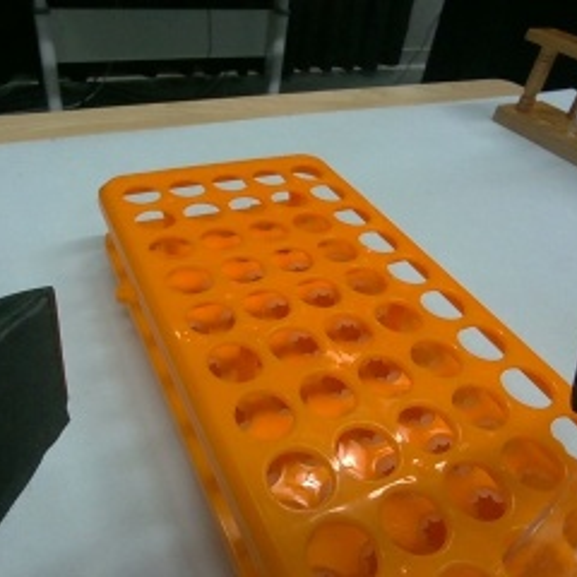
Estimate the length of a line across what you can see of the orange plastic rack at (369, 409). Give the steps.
Actual size: about 12.5 cm
Edges: (181, 430), (477, 302)
Size in the image = sqrt((477 - 181)^2 + (430 - 302)^2) = 322 px
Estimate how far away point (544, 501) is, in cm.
14.5
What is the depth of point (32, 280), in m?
0.264
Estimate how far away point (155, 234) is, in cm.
22.3
